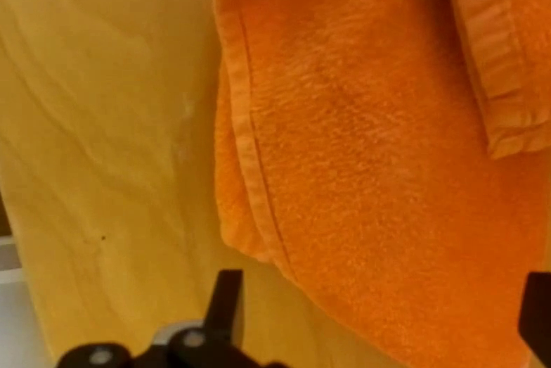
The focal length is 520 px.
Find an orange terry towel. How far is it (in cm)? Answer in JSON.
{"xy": [369, 200], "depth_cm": 18.5}
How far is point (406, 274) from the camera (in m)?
0.203
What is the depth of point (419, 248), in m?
0.199
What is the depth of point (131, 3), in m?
0.181
